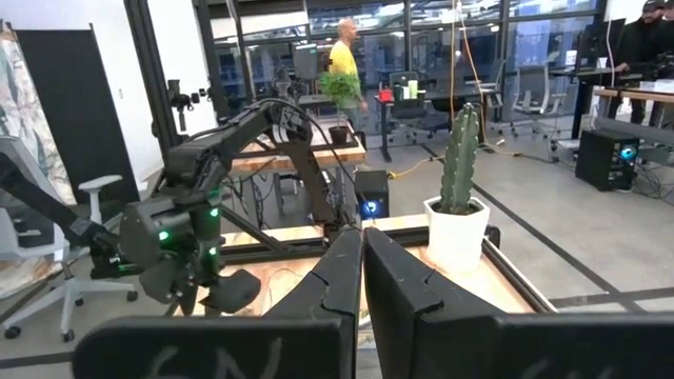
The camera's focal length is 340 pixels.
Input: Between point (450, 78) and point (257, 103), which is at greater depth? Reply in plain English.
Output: Seen from the camera, of point (450, 78) and point (257, 103) the further one is point (450, 78).
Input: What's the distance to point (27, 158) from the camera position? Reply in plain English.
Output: The distance from the camera to point (27, 158) is 1.64 m.
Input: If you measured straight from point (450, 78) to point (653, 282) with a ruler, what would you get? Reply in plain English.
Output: The 3D distance between point (450, 78) and point (653, 282) comes to 3.51 m.
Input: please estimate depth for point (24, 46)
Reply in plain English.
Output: The estimated depth of point (24, 46) from the camera is 2.58 m.
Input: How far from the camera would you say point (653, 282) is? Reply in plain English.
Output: The depth of point (653, 282) is 1.92 m.
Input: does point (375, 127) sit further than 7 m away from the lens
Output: no
